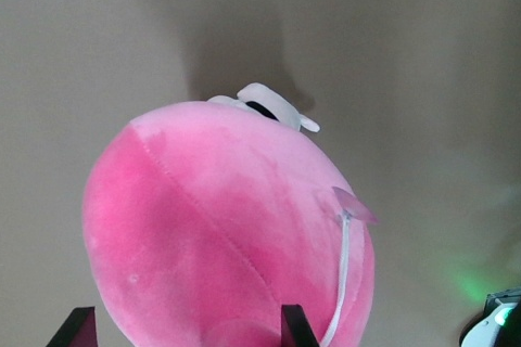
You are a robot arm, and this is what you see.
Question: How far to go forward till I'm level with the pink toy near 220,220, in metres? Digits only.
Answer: 0.018

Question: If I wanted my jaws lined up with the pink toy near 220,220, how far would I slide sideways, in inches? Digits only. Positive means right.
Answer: 0.5

